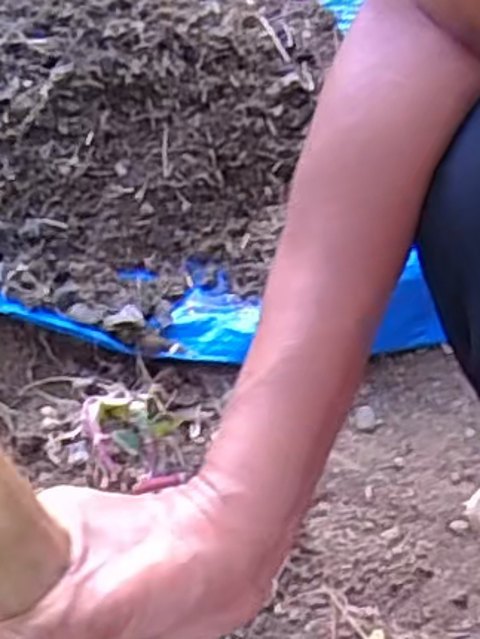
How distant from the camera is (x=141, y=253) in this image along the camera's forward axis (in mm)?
652

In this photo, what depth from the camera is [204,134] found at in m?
0.687

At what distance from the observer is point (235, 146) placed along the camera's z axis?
0.693 metres

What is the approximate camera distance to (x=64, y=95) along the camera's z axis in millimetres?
649

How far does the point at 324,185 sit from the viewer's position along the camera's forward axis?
342 millimetres

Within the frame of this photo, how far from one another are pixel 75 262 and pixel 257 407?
33.5 centimetres

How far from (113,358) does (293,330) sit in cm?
30.0

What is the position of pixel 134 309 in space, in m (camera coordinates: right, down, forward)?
(-0.075, -0.007, 0.619)

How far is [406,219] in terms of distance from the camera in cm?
35.0

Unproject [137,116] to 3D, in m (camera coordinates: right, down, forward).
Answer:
(-0.079, -0.154, 0.676)

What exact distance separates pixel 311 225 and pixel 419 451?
0.325 meters

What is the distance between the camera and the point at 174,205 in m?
0.665

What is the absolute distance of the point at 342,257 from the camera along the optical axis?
34.1cm

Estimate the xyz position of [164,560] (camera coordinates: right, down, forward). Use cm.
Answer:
(-2.7, 8.4, 30.3)

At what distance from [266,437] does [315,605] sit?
26.3 centimetres

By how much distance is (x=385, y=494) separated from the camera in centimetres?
59.7

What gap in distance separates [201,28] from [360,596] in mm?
442
